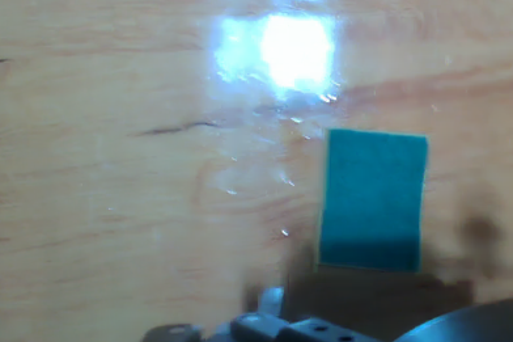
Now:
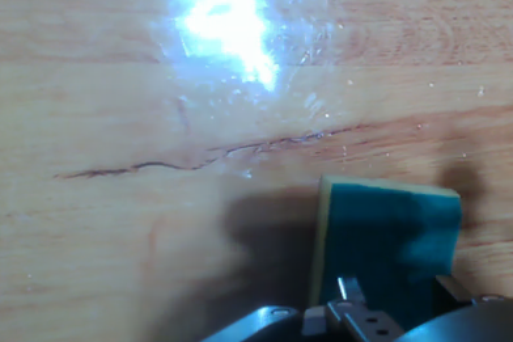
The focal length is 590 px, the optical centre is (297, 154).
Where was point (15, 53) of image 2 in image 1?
[101, 46]
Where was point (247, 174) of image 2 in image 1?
[270, 130]
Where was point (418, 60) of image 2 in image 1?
[398, 39]
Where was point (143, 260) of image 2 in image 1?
[194, 196]
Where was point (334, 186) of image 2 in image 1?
[333, 130]
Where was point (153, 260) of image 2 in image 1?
[202, 196]
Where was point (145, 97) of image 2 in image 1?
[194, 75]
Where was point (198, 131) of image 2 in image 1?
[233, 99]
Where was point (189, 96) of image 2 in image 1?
[226, 73]
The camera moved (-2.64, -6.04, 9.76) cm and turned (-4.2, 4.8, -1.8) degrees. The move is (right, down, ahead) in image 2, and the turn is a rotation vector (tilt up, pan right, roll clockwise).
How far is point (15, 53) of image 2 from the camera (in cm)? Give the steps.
Match in image 1: (101, 46)
Lens distortion: small
Corrected for the turn = (101, 46) rotated by (4.2, -4.8, 1.8) degrees = (45, -11)
Shift in y = -11 − 53 = -64 px
Pixels from centre = -11 − 154 = -165 px
Depth = (focal length × move down − pixels from centre × move ahead) ÷ shift = (590 × (-6.04) − (-165) × 9.76) ÷ (-64) = (-3563.6 − (-1610.4)) ÷ (-64) = -1953.2 ÷ (-64) = 30.5 cm
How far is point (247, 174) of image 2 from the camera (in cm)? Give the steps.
Match in image 1: (270, 130)
Lens distortion: small
Corrected for the turn = (270, 130) rotated by (4.2, -4.8, 1.8) degrees = (221, 84)
Shift in y = 84 − 174 = -90 px
Pixels from centre = 84 − 154 = -70 px
Depth = (focal length × move down − pixels from centre × move ahead) ÷ shift = (590 × (-6.04) − (-70) × 9.76) ÷ (-90) = (-3563.6 − (-683.2)) ÷ (-90) = -2880.4 ÷ (-90) = 32.0 cm
